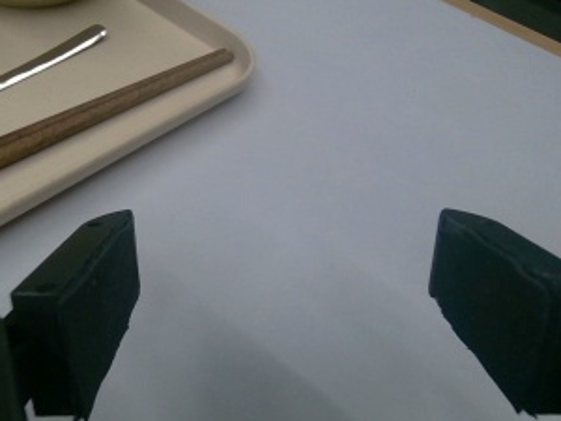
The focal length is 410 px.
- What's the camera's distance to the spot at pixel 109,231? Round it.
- 8 centimetres
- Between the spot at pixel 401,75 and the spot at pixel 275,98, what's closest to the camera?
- The spot at pixel 275,98
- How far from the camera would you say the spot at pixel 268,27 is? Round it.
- 27 centimetres
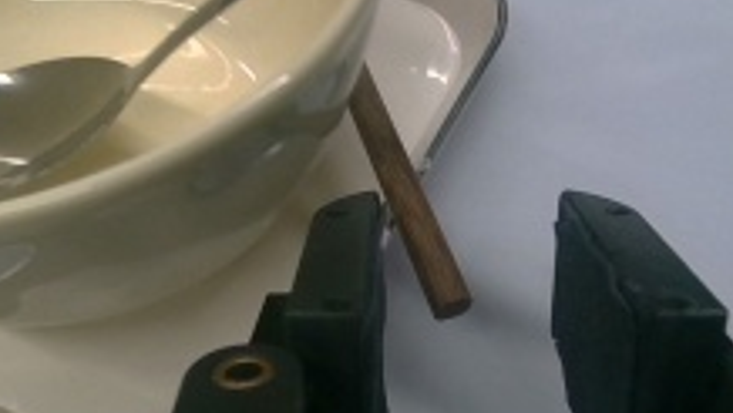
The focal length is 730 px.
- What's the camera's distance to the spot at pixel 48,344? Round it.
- 14 centimetres
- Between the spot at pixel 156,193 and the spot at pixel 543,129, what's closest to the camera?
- The spot at pixel 156,193
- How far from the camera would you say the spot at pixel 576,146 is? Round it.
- 18 centimetres
